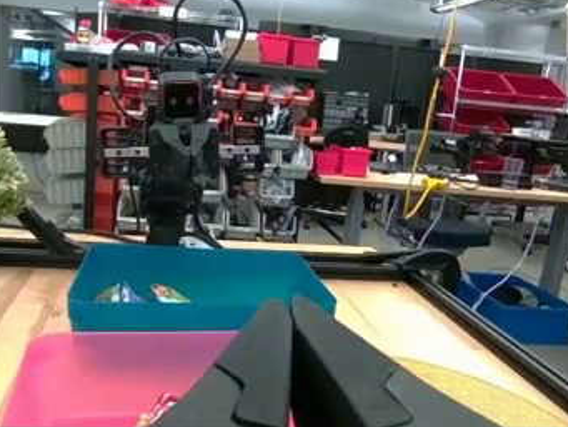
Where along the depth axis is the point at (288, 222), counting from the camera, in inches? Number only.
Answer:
95
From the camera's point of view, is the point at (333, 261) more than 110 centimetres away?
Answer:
no
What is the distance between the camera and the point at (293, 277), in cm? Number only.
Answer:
66
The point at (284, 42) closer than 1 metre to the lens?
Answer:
no
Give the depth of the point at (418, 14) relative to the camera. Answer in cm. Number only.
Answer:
511
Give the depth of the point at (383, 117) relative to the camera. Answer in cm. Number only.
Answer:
433
